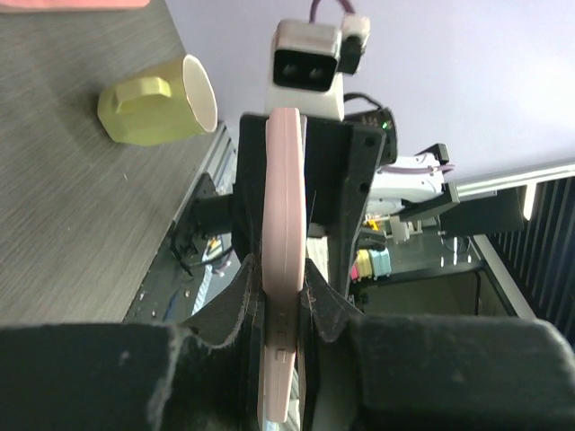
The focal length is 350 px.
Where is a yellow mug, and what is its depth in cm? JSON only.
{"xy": [163, 105], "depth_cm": 34.7}
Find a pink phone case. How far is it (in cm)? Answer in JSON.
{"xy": [284, 201], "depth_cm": 9.8}
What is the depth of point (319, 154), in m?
0.256
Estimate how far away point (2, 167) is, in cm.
26.2
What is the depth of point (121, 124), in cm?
36.9
